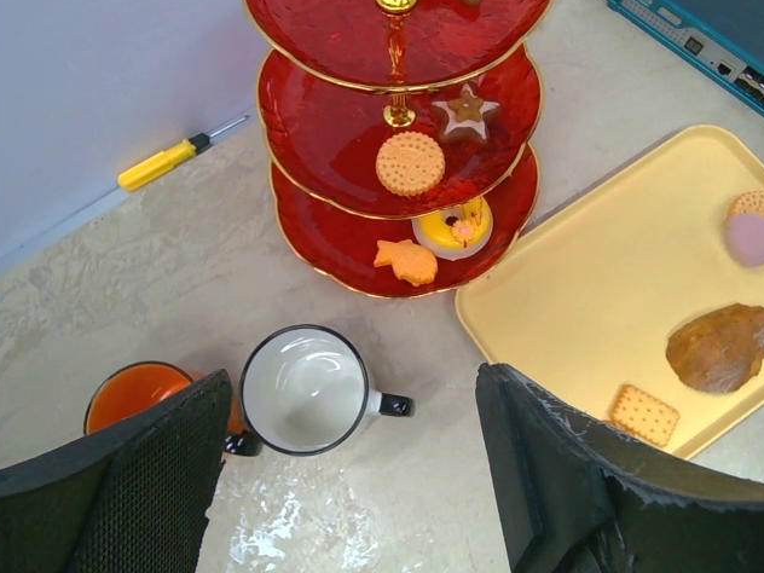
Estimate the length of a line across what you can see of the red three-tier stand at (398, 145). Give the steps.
Real size ≈ 17.5 cm
Endpoints: (267, 145), (528, 145)
Apparent size = 528 - 267 = 261 px
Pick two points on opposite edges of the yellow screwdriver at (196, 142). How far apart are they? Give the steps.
Real size ≈ 14.1 cm
Endpoints: (121, 185), (245, 115)
Apparent size = √((245 - 121)² + (185 - 115)²) = 142 px
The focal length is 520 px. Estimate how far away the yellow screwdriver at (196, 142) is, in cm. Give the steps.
Distance = focal length · real size / apparent size = 520 · 14.1 / 142 = 51.6 cm
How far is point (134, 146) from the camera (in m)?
0.501
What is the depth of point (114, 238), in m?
0.497
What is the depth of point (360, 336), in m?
0.456
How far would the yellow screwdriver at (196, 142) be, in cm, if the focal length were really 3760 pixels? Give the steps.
Distance = focal length · real size / apparent size = 3760 · 14.1 / 142 = 373.4 cm
